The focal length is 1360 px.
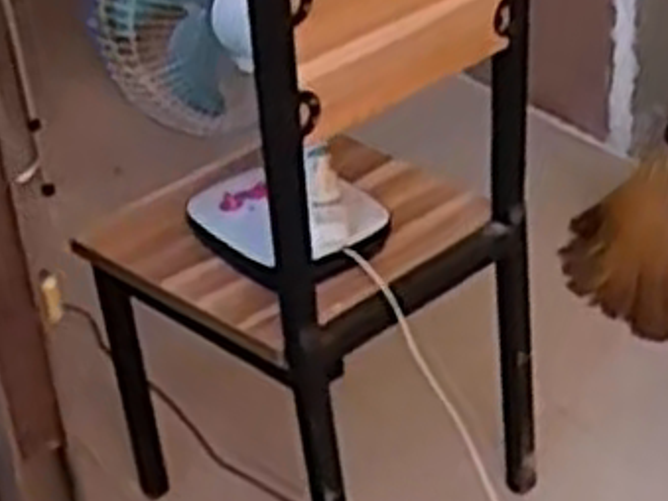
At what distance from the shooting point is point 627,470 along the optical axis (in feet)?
5.876

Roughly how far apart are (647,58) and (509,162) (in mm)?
880

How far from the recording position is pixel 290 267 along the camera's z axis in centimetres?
134.9

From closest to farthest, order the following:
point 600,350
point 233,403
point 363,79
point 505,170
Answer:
point 363,79, point 505,170, point 233,403, point 600,350

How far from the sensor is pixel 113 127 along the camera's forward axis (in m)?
2.436

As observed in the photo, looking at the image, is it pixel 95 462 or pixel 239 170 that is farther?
pixel 95 462

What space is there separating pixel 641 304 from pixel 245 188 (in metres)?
0.755

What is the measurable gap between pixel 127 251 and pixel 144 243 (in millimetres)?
23

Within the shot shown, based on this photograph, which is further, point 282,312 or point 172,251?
point 172,251

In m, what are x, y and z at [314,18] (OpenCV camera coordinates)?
(-0.018, -0.206, 1.214)

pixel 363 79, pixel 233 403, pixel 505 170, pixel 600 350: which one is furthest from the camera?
pixel 600 350

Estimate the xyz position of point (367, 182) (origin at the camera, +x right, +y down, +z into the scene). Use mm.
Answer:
(41, -82, 1649)

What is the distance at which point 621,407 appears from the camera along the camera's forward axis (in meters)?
1.903

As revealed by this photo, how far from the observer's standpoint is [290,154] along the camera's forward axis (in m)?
1.268

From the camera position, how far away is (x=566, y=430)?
1.870 m

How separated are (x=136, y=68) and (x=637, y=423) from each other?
0.867 m

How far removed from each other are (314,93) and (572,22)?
3.912 ft

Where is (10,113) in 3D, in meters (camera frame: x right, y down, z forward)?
(-0.557, -0.236, 2.341)

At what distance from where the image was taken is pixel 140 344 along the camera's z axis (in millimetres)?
1743

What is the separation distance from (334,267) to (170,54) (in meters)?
0.290

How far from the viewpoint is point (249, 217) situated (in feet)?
5.083

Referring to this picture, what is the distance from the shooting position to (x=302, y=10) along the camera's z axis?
1198mm

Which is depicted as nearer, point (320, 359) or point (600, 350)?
point (320, 359)
